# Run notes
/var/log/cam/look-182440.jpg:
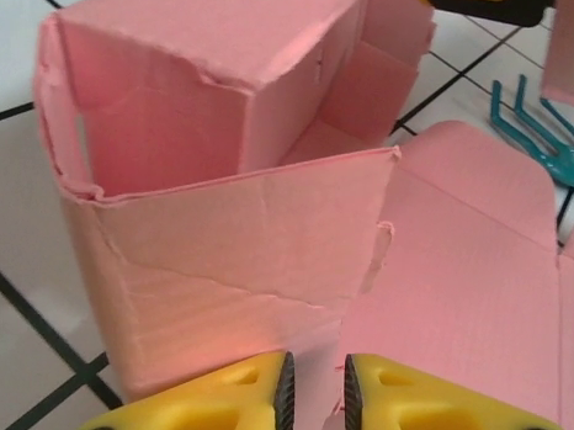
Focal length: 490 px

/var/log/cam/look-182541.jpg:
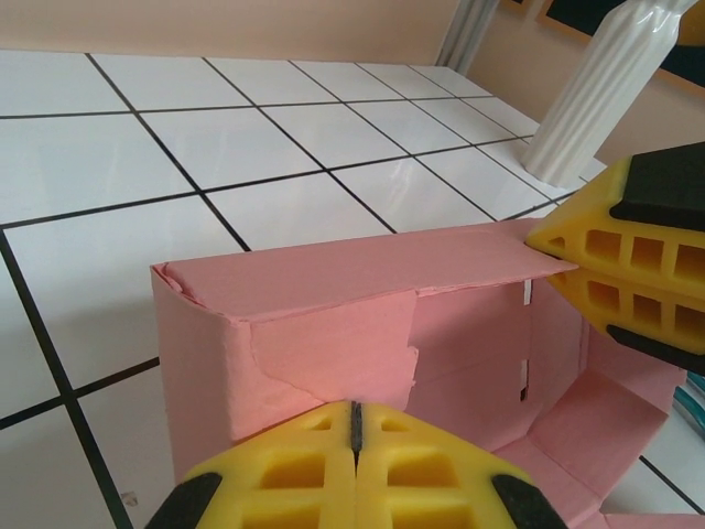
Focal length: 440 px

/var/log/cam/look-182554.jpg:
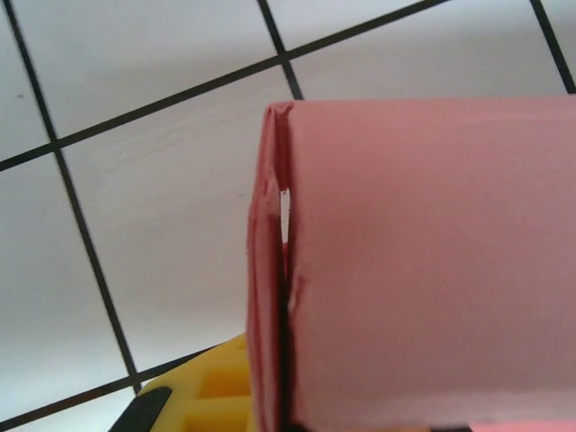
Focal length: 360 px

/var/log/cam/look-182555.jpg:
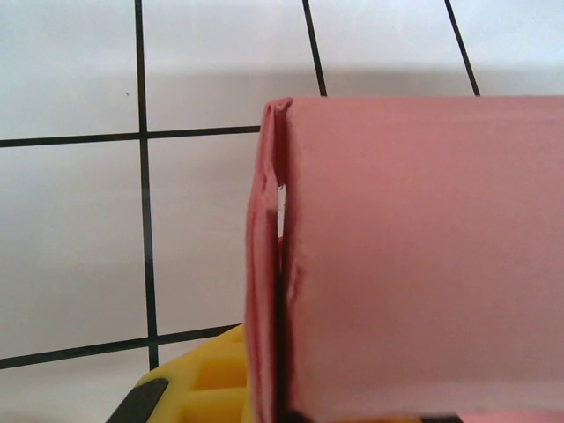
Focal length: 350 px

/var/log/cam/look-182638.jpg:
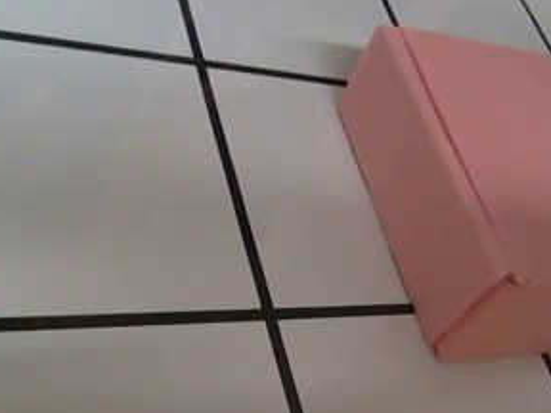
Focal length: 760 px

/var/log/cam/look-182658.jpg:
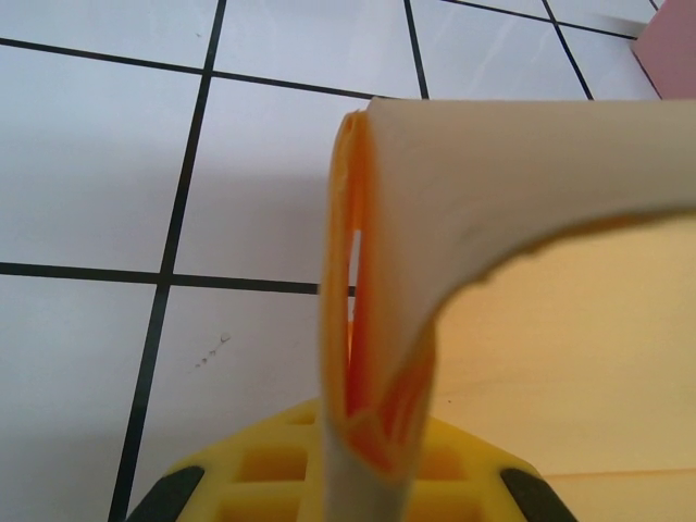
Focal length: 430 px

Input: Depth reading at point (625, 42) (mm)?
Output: around 276 millimeters
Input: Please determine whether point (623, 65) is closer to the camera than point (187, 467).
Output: no
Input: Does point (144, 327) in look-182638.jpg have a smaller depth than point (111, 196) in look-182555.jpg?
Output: no
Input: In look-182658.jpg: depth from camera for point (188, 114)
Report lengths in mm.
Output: around 169 millimeters
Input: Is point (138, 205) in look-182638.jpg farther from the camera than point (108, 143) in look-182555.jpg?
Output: yes
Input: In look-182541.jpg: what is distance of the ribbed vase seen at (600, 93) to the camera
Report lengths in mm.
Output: around 373 millimeters
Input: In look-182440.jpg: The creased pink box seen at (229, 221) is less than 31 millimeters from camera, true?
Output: no
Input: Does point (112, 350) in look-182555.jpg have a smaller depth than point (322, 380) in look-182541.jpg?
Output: no
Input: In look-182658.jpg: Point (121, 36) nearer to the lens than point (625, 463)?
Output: no
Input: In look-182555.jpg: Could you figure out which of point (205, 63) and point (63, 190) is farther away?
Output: point (205, 63)
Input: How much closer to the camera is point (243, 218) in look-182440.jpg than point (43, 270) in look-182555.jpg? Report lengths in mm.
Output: 88 millimeters
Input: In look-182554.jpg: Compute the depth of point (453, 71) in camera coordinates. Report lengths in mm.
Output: around 138 millimeters
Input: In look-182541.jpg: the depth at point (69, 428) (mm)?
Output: around 147 millimeters
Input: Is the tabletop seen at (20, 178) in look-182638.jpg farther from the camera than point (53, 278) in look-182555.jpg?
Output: yes
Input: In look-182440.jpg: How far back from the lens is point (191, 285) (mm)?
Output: around 70 millimeters
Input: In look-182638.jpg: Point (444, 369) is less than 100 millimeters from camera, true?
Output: no
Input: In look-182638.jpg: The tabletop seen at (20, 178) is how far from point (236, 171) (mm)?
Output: around 66 millimeters
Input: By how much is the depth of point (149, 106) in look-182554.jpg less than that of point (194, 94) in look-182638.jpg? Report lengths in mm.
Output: 115 millimeters
